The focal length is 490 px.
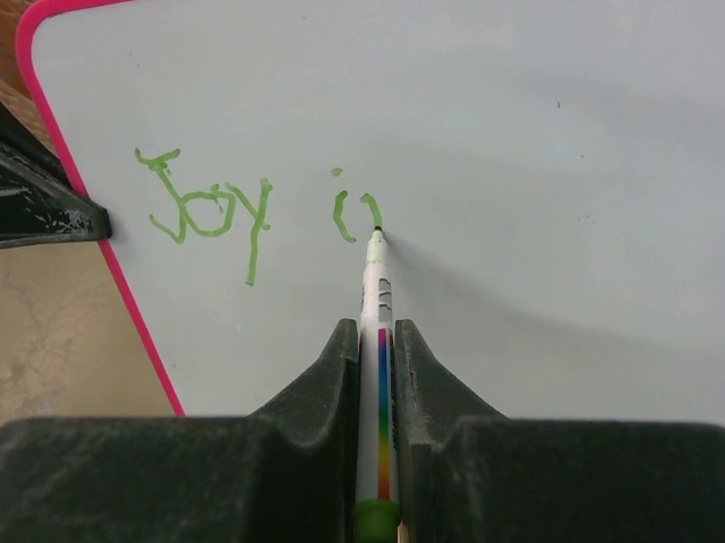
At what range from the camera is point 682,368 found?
0.688 feet

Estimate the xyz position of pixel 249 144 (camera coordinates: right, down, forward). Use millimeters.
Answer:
(-45, -51, 199)

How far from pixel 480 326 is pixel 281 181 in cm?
10.7

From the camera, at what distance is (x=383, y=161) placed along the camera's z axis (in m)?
0.19

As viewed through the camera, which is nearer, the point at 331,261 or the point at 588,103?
the point at 588,103

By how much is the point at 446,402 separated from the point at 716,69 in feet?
0.50

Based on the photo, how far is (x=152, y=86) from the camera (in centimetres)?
19.5

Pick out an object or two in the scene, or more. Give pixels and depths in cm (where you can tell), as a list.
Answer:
- board [597,170]: 17.7 cm
- white marker [378,283]

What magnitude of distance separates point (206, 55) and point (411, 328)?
0.427 ft

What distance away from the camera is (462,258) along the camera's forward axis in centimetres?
20.4

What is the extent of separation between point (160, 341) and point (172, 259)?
0.168 ft

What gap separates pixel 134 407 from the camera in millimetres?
402

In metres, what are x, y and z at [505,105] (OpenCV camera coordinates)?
(0.051, -0.059, 0.173)

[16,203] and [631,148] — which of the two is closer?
[631,148]

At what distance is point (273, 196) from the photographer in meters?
0.21

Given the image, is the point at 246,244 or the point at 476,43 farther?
the point at 246,244

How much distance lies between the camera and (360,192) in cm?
19.9

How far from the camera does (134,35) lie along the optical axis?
0.19 m
